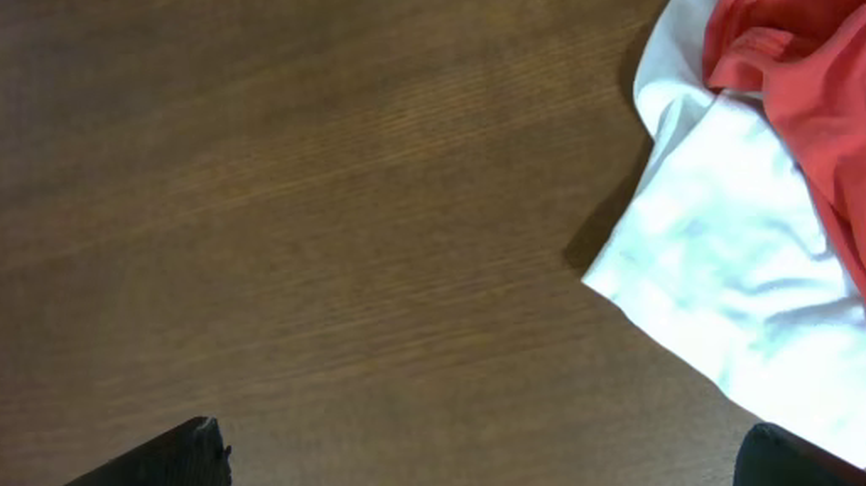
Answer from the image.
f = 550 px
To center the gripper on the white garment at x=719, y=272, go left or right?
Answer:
right
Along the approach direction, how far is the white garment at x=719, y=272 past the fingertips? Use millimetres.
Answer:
138
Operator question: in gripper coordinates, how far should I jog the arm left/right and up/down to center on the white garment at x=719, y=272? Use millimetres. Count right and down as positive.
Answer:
[101, 36]
